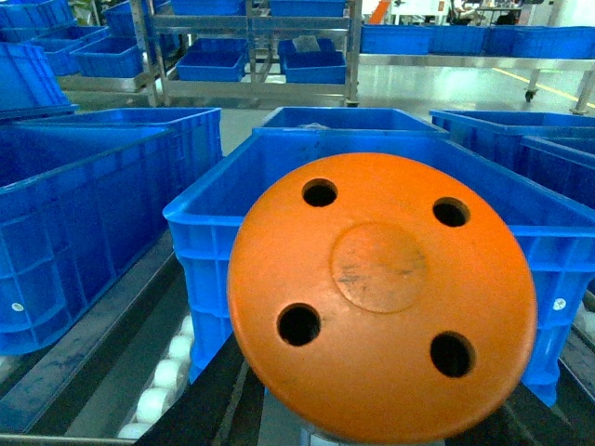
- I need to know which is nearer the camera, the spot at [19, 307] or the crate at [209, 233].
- the crate at [209, 233]
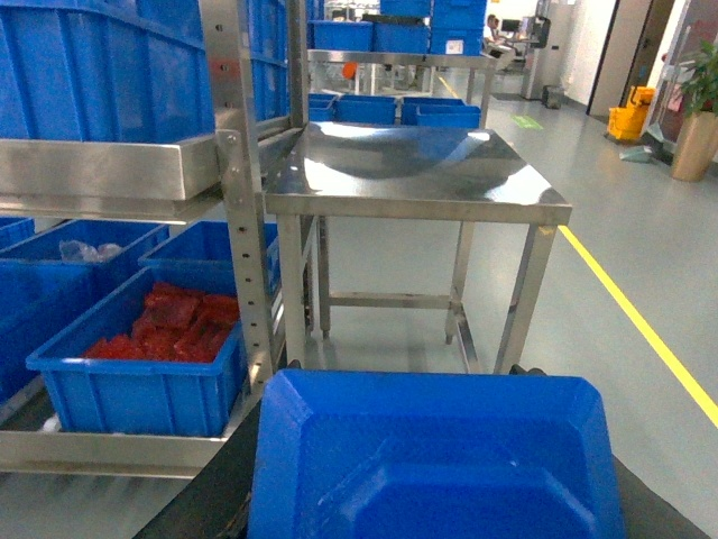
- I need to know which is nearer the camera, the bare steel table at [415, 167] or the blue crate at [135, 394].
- the blue crate
